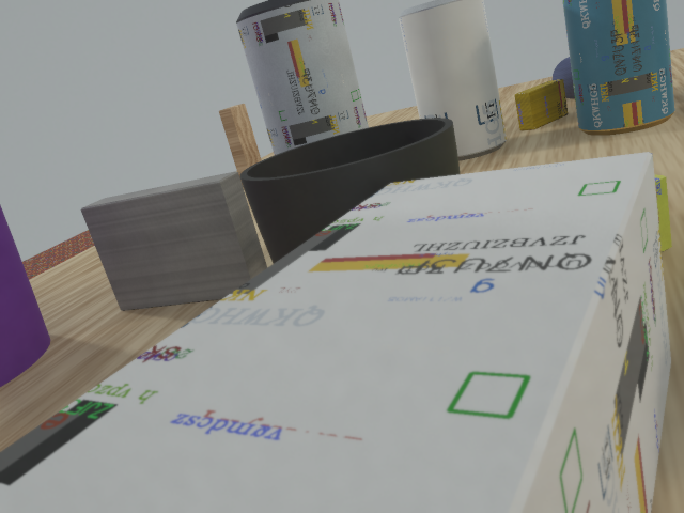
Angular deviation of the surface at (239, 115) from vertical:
0 degrees
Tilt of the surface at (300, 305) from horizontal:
0 degrees
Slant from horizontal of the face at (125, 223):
90 degrees
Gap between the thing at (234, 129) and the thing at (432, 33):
195 mm
